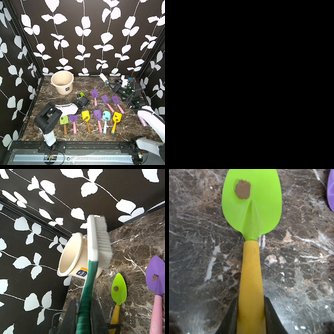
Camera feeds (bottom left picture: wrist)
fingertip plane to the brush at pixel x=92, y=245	5 centimeters
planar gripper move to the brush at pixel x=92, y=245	right by 1 centimeter, up by 3 centimeters
